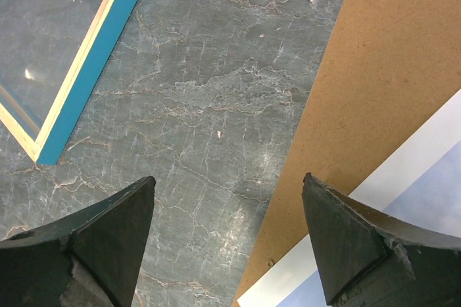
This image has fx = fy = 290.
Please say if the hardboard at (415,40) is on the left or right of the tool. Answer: I'm going with right.
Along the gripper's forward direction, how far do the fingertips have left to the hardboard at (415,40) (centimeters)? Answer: Roughly 5.8 centimeters.
